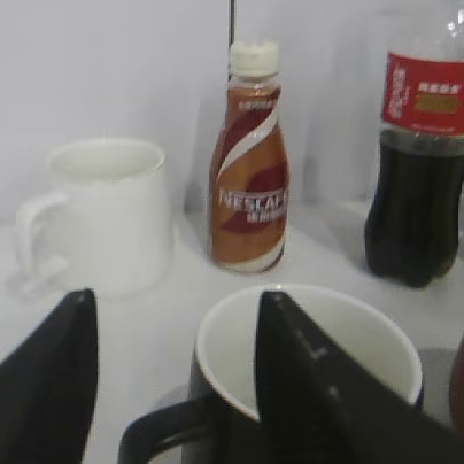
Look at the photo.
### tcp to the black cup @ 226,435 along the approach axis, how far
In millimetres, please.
48 mm

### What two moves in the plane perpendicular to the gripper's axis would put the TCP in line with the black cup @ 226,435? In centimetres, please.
1.9 cm right and 7.7 cm down

